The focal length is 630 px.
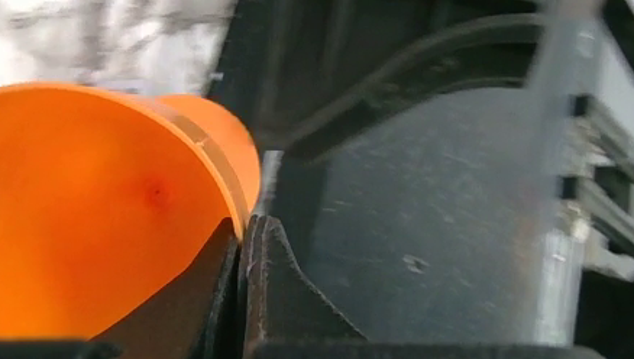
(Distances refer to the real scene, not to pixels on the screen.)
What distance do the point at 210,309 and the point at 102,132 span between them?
0.095 metres

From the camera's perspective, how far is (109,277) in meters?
0.177

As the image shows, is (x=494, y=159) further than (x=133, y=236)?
Yes

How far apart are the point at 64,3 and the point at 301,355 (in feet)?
1.170

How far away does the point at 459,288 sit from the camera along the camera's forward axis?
2.050 feet

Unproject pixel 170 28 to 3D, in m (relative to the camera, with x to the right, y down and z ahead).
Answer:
(-0.094, -0.097, 0.393)

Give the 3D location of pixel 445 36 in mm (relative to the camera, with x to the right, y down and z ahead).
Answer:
(48, -53, 236)

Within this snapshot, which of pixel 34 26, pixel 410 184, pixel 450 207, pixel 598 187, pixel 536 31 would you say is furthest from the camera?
pixel 598 187

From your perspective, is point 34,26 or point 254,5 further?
point 254,5

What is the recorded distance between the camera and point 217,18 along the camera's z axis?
0.420m

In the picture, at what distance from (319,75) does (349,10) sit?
28 millimetres

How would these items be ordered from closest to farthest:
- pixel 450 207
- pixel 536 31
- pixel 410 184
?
pixel 536 31 < pixel 410 184 < pixel 450 207

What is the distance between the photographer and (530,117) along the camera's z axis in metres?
0.737

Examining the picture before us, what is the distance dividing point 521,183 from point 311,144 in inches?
18.81

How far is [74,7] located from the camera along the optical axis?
34.7 cm

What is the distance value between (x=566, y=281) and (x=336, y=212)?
0.422 metres

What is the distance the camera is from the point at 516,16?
0.226 m

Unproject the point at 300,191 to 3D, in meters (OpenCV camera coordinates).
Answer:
(-0.013, 0.009, 0.471)

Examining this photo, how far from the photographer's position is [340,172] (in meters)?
0.504

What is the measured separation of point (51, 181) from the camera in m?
0.166

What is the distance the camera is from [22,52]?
326 mm

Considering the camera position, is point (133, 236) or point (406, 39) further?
point (406, 39)

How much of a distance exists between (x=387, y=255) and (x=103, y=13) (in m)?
0.309
